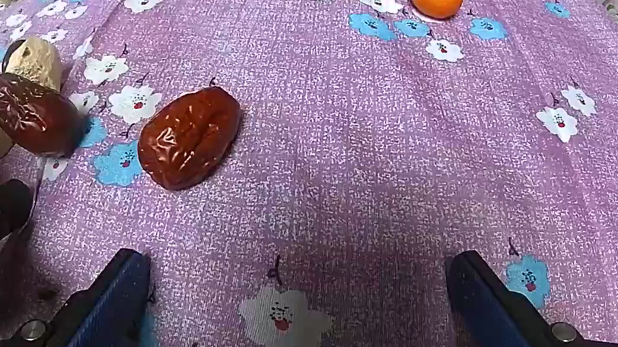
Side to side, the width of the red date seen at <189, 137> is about 0.029 m.
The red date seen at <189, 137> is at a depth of 0.120 m.
